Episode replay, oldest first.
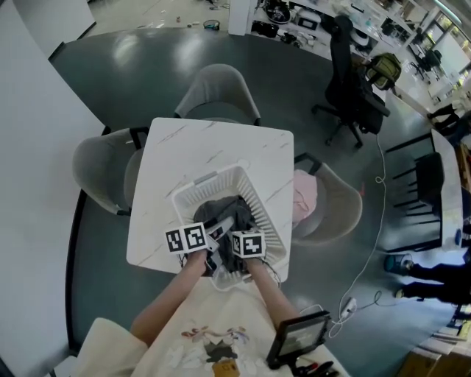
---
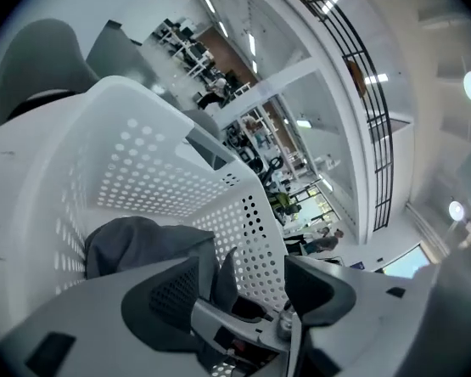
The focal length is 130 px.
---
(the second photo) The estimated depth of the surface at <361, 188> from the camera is 2.26 m.
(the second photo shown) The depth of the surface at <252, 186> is 0.26 m.
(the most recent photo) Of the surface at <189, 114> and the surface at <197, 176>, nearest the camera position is the surface at <197, 176>.
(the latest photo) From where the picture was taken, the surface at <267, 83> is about 1.71 m away.
